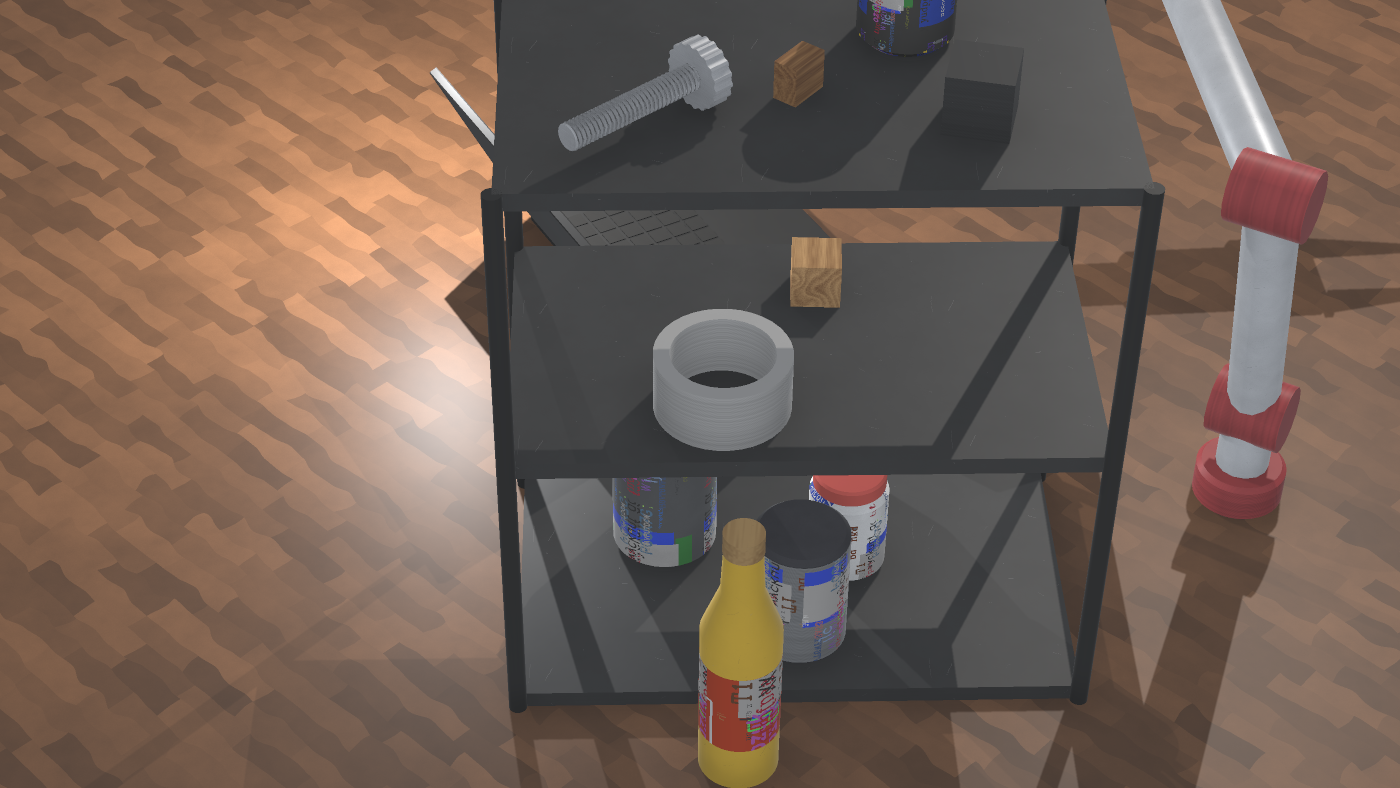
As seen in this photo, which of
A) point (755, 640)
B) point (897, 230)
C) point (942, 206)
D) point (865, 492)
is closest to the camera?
point (942, 206)

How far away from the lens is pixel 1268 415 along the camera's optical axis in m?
2.101

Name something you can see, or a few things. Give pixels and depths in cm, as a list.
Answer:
- bottle (740, 666): 186.0 cm

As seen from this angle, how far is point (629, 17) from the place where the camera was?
6.073 ft

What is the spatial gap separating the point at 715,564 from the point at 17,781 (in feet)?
1.834

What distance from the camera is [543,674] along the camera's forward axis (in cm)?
201.1

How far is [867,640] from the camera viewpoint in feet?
6.697

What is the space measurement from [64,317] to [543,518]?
20.33 inches

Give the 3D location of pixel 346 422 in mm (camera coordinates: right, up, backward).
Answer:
(-301, -24, -2250)

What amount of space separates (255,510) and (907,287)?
57.5cm

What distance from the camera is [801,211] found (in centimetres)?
246.4

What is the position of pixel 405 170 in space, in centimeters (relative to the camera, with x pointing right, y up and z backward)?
(-28.2, 21.4, -252.8)

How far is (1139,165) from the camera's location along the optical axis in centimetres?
172.2

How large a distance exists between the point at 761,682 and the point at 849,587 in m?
0.228

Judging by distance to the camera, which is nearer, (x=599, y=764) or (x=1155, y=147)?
(x=599, y=764)

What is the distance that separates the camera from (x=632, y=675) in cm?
201.1

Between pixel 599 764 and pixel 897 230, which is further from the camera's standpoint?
pixel 897 230

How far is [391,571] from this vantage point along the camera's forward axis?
211.4cm
